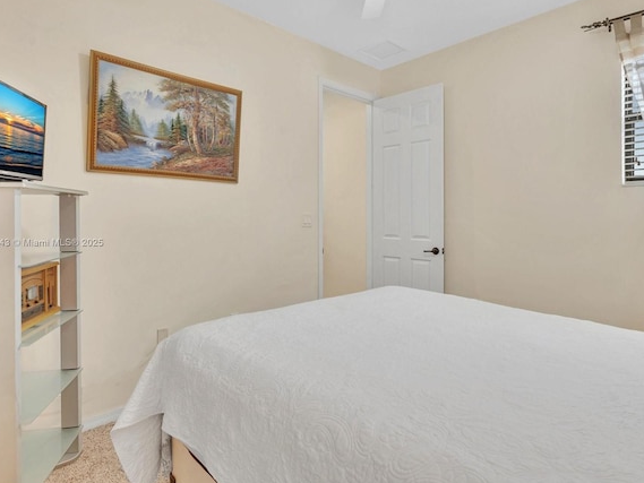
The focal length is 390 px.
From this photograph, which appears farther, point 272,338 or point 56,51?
point 56,51

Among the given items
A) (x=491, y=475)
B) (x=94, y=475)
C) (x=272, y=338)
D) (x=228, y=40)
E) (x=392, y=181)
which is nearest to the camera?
(x=491, y=475)

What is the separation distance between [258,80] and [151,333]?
77.5 inches

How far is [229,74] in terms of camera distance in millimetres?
2815

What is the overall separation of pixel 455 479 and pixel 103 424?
7.50 feet

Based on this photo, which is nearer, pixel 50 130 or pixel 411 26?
pixel 50 130

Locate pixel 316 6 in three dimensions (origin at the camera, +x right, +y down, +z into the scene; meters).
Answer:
(-0.04, -1.65, 2.76)

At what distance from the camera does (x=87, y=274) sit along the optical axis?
7.32ft

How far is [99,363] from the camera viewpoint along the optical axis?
7.50 feet

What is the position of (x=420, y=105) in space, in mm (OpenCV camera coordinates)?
(875, -1207, 3492)

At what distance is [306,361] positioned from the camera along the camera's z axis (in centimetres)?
125

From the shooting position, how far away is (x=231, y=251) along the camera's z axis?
2860 millimetres

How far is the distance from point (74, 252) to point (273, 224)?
1.47 m

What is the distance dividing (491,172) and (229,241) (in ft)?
6.94

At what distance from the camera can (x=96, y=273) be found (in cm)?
226

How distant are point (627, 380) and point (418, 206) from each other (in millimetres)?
2517

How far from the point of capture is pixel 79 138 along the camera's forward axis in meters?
2.19

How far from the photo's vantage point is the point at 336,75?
351 cm

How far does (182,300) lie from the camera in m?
2.61

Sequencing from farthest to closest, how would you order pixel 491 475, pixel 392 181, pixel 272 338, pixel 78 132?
pixel 392 181, pixel 78 132, pixel 272 338, pixel 491 475

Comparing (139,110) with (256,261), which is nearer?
(139,110)

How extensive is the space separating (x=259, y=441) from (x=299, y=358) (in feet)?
0.93

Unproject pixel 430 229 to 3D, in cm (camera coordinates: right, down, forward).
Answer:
(96, -11, 345)
